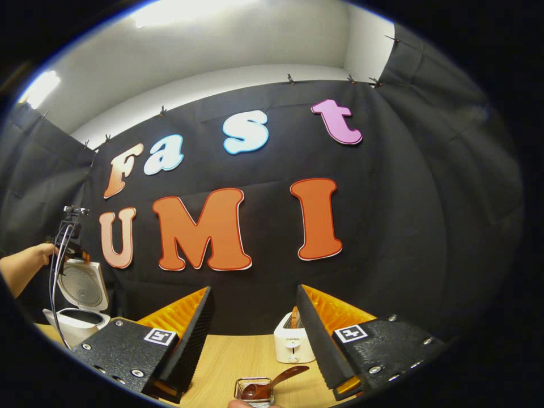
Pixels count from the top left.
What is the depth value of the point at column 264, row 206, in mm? Around 613 millimeters.
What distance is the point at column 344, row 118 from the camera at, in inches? Around 30.1 inches.
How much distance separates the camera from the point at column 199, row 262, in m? Around 0.566 meters.
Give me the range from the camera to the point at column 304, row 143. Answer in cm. Around 69.6 centimeters.
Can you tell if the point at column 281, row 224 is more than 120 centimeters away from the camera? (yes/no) No.
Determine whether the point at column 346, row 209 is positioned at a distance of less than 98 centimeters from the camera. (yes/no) Yes.
